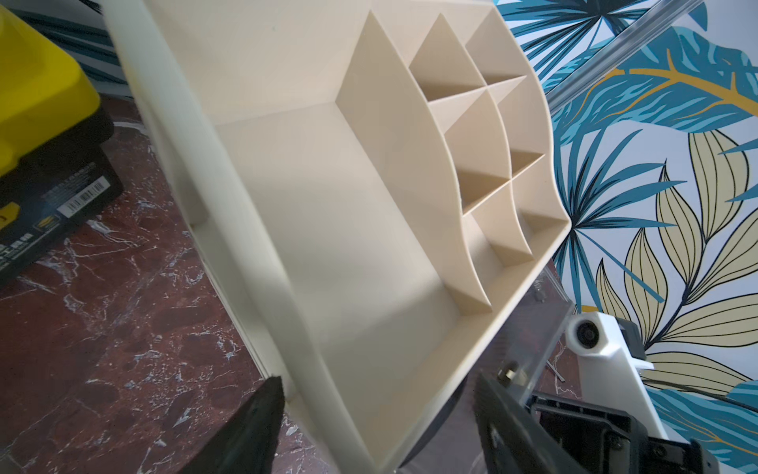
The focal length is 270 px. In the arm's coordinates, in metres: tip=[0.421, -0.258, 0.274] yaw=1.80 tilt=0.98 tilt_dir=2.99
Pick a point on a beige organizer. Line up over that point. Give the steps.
Beige organizer: at (348, 125)
Spot straight below the gripper: (269, 368)
Error right in the image ≈ -0.006 m (measured in the arm's xy plane; from this camera angle, the point appears right of the landing spot)
Error up in the image ≈ 0.136 m
Image right, in the arm's axes = (cos(yaw), sin(yaw)) = (cos(1.80), sin(1.80)) = (-0.227, 0.974)
Image up, in the arm's axes = (-sin(yaw), cos(yaw)) = (-0.974, -0.227)
Move = error right × image right + error up × image up = -0.006 × (-0.227, 0.974) + 0.136 × (-0.974, -0.227) = (-0.131, -0.037) m
Goal = tip + move = (0.421, -0.258) + (-0.131, -0.037) = (0.290, -0.295) m
Distance to move = √((-0.131)² + (-0.037)²) = 0.136 m
Lined up before moving (within 0.02 m)? 0.136 ≥ 0.02, so no
